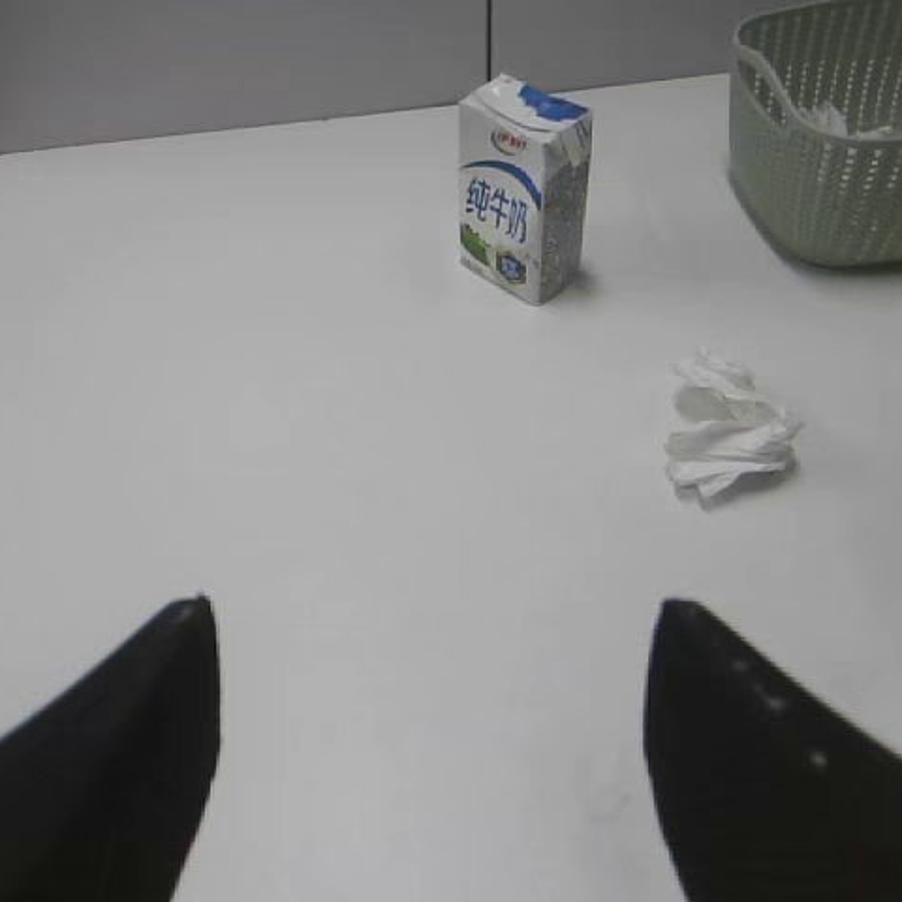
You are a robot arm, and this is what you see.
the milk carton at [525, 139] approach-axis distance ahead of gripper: 37 cm.
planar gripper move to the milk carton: 5 cm to the right; 4 cm up.
